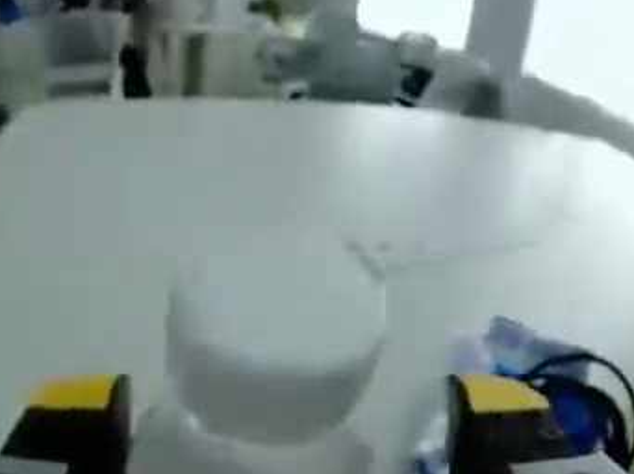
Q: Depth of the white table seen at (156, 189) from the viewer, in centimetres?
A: The white table seen at (156, 189) sits about 41.8 centimetres away.
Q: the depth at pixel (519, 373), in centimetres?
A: I'd say 25.3 centimetres.
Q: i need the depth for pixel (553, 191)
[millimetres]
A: It's about 695 millimetres away.
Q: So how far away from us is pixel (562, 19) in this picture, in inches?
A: Roughly 78.6 inches.
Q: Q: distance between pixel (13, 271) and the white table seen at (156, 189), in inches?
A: ~7.7 inches
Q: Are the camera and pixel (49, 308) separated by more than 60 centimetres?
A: no
